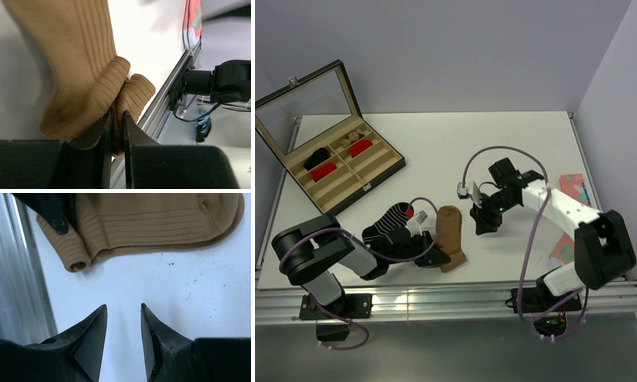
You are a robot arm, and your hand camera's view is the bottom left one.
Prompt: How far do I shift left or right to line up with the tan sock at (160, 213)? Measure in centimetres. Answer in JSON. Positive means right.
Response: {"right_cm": 3.8}

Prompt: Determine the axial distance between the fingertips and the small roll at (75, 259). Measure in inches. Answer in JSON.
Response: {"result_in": 2.5}

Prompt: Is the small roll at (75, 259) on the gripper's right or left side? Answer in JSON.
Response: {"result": "left"}

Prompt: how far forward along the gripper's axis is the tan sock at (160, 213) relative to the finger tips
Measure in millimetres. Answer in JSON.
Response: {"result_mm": 96}

